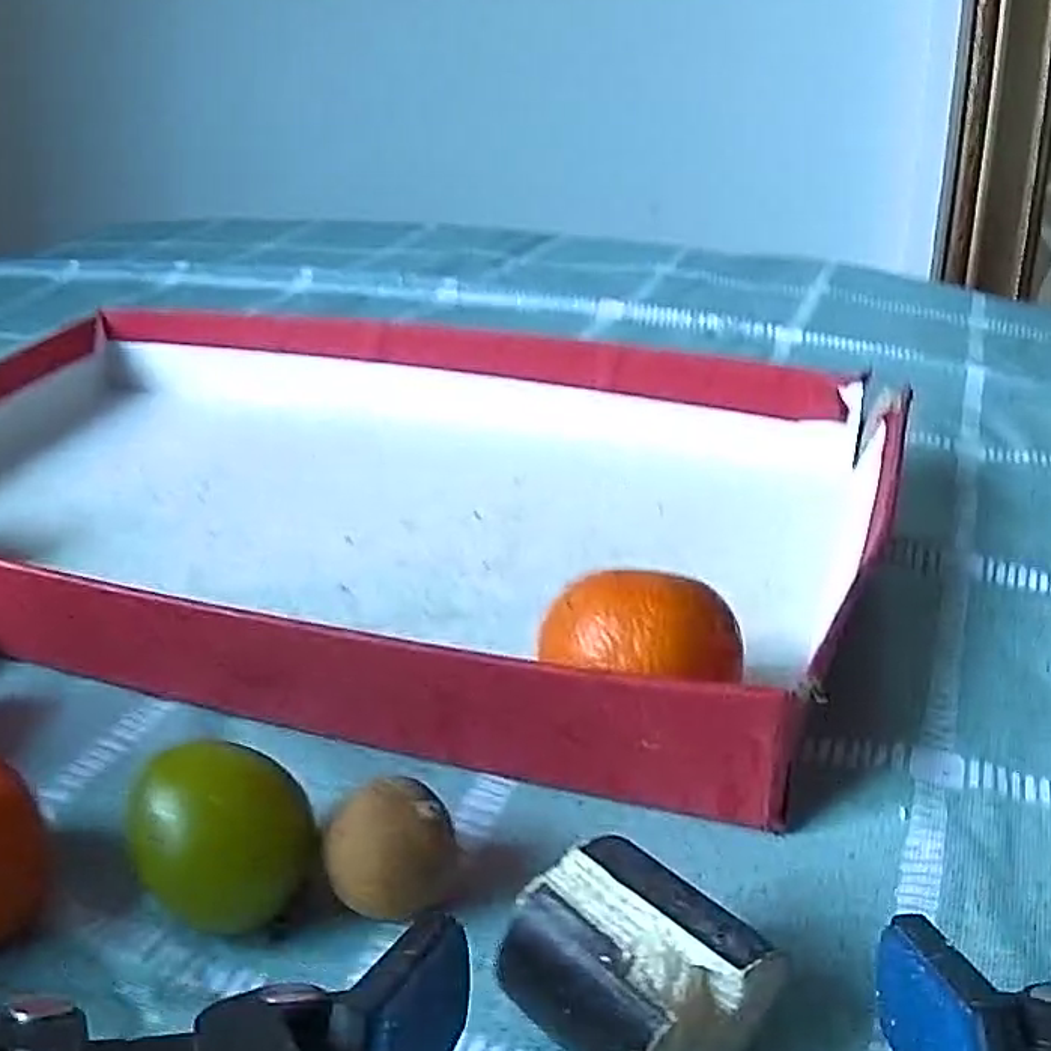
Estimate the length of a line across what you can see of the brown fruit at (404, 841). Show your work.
Actual size: about 2.4 cm
Opposite edges: (328, 878), (449, 821)
Size in pixels = sqrt((449 - 328)^2 + (878 - 821)^2) = 134 px
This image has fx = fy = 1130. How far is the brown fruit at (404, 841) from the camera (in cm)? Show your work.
Depth = focal length * actual size / size in pixels = 1130 * 2.4 / 134 = 20.2 cm
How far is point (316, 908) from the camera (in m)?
0.20
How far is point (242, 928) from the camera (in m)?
0.19
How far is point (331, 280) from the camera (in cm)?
57.3
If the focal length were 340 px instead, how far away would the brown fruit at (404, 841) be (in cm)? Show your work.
Depth = focal length * actual size / size in pixels = 340 * 2.4 / 134 = 6.1 cm
